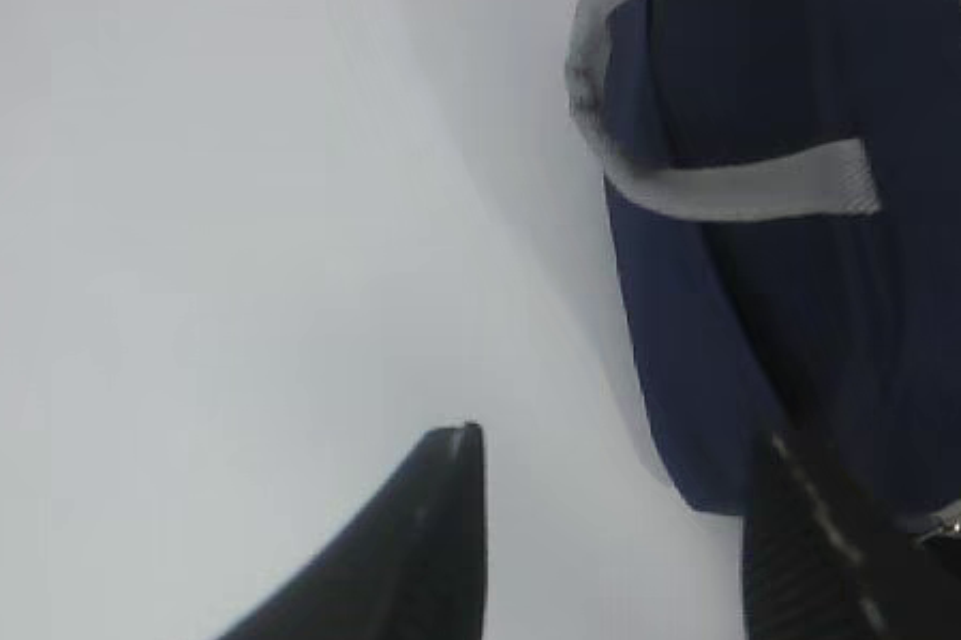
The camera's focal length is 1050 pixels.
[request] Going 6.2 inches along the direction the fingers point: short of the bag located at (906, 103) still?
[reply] no
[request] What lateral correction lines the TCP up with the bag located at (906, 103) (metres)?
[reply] right: 0.064 metres
